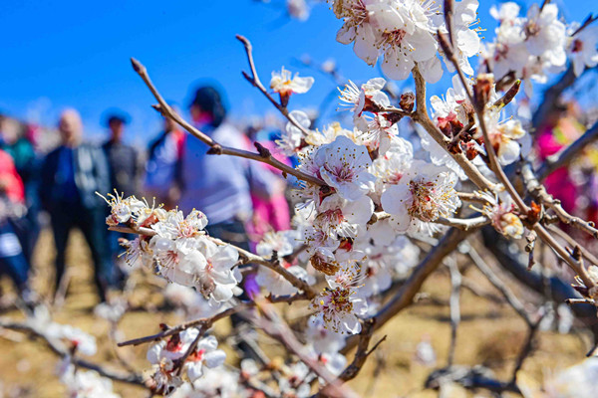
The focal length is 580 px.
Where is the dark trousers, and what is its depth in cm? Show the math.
Position in the image: (91, 236)
Opposite edges: (64, 204), (105, 299)
Span in pixels = sqrt((105 - 64)^2 + (299 - 204)^2) = 103 px
Actual span: about 87.0 cm
Depth = focal length * actual span / span in pixels = 580 * 87.0 / 103 = 489.9 cm
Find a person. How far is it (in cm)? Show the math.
Position in the image: (222, 181)
Opposite edges: (204, 88), (252, 356)
Span in pixels = sqrt((252 - 204)^2 + (356 - 88)^2) = 272 px
Actual span: about 170.7 cm
Depth = focal length * actual span / span in pixels = 580 * 170.7 / 272 = 364.0 cm
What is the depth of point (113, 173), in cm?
497.2
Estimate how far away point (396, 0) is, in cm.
169.9
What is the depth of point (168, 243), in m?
1.803
